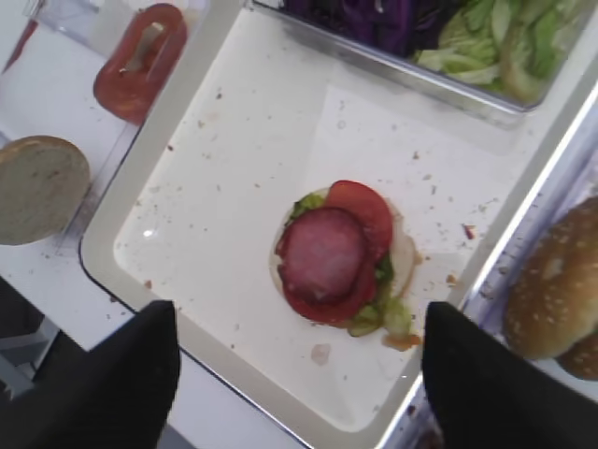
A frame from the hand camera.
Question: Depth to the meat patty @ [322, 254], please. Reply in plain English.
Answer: Estimated at 26.7 cm.

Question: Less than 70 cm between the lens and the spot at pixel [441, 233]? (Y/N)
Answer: Y

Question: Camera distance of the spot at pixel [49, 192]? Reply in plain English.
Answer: Its depth is about 33.4 cm.

